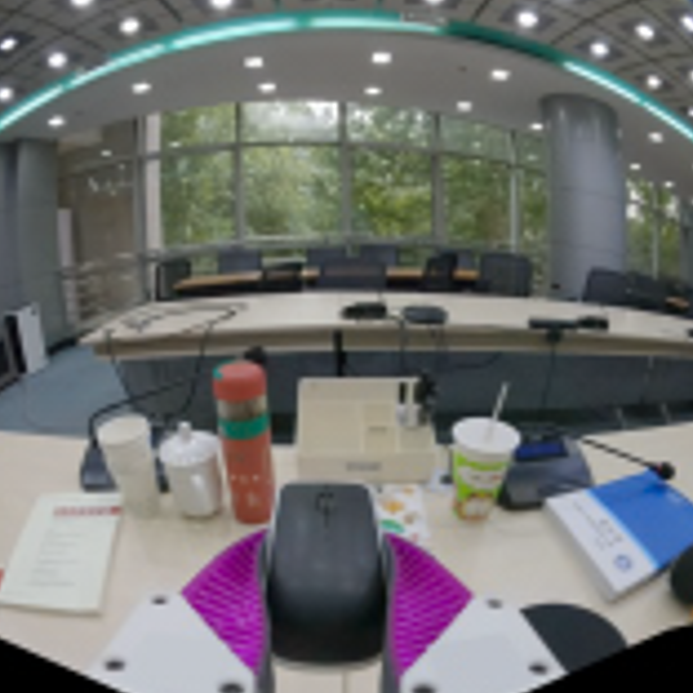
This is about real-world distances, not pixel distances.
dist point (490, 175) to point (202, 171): 416.5 centimeters.
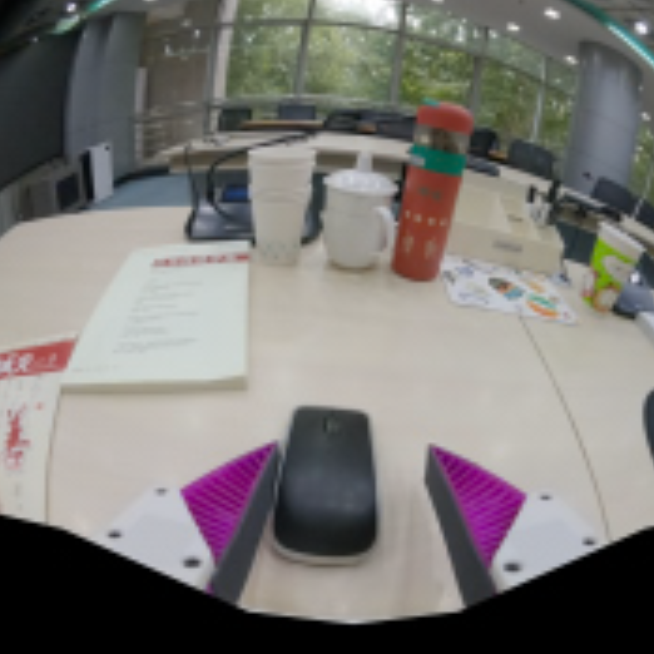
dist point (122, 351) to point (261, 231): 21.4 centimeters.
